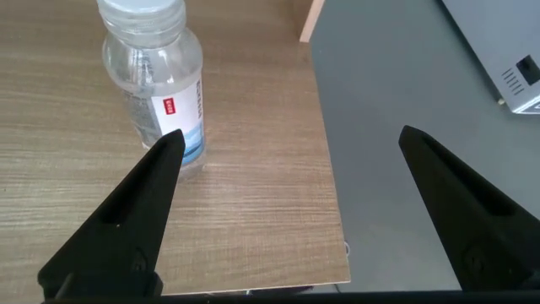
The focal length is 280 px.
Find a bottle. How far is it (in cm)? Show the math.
Position in the image: (153, 51)
Edge pixels: (123, 91), (201, 84)
Apparent span = sqrt((201 - 123)^2 + (91 - 84)^2) = 78 px
Physical span ≈ 4.8 cm
Depth = focal length * physical span / apparent span = 280 * 4.8 / 78 = 17.2 cm
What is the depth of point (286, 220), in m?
0.29
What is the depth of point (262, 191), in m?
0.30
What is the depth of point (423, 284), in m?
1.07
